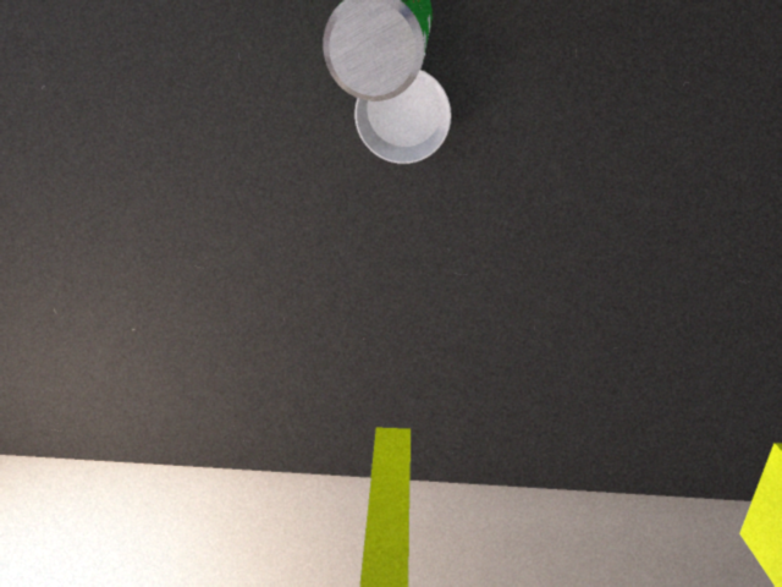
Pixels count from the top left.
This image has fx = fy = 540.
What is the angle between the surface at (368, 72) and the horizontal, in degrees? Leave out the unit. 0
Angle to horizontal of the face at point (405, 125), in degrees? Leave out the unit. 0
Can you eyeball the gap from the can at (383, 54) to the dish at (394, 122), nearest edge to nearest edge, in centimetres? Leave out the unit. 0.4
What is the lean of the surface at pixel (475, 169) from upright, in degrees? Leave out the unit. 90
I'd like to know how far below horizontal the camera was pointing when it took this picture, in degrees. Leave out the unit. 55
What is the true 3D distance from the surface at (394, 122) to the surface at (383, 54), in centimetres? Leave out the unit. 15.0
